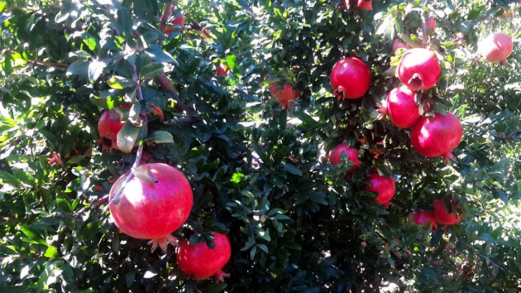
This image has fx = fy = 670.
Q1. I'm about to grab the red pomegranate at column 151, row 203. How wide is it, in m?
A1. About 0.10 metres.

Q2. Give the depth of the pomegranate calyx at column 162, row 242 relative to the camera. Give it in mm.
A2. About 831 millimetres.

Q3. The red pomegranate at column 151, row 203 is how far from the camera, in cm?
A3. About 77 centimetres.

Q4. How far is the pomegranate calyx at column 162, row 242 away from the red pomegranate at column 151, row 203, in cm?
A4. About 8 centimetres.

